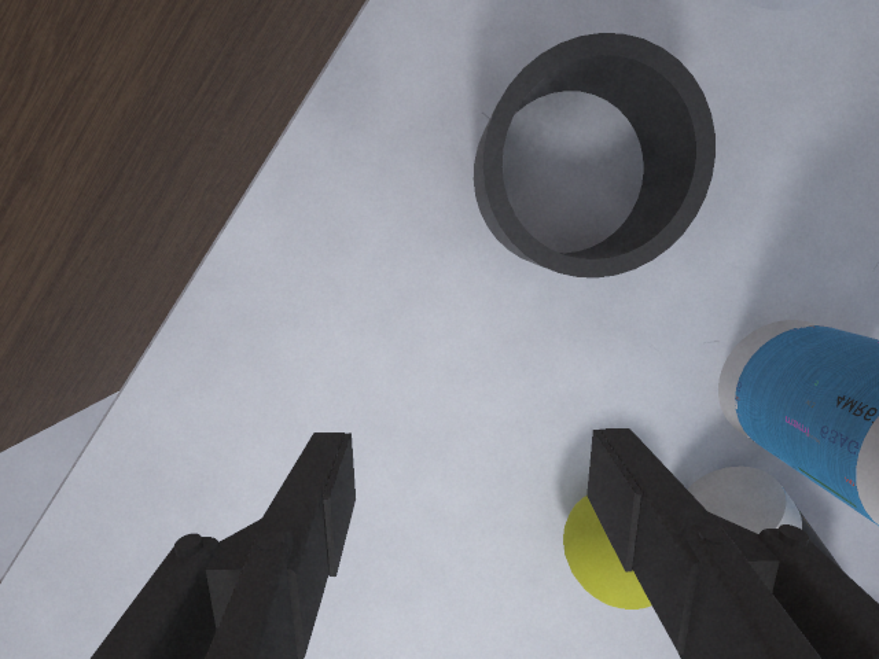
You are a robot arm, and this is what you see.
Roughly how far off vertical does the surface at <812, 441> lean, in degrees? 0
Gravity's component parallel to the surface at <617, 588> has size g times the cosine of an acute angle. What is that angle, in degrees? 66
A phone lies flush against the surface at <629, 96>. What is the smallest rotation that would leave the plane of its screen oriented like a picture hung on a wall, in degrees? 0
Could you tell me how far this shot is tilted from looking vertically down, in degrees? 12
